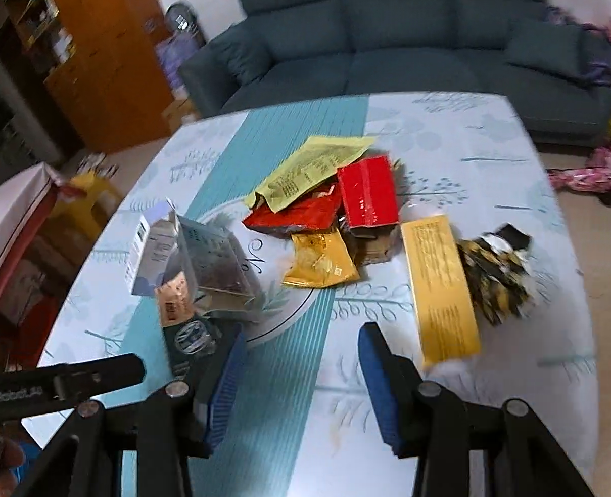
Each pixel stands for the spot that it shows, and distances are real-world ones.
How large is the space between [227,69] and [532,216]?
1.482 m

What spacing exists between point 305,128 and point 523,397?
0.449 meters

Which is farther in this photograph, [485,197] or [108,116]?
[108,116]

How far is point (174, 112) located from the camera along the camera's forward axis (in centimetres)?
176.0

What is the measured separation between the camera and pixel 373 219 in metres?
0.255

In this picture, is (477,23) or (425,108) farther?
(477,23)

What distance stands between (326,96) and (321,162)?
0.948 meters

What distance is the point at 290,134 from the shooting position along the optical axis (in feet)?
1.500

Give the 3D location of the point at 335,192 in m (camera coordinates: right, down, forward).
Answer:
(0.030, -0.055, 0.304)

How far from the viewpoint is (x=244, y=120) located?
539mm

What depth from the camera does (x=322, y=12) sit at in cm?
130.5

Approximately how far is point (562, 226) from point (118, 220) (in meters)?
0.622

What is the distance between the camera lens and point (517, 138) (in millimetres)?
336

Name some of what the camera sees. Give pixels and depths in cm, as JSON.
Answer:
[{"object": "wooden cabinet", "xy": [99, 27], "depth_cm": 138.3}, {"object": "sofa", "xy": [402, 27], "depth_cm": 123.5}, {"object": "black-and-gold wrapper", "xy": [498, 275], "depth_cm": 19.1}]

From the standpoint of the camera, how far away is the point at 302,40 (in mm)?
1409

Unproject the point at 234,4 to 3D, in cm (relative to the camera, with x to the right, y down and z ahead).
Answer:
(-45.4, -158.4, 151.1)

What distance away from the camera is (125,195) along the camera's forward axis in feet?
6.068

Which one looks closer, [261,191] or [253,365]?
[253,365]
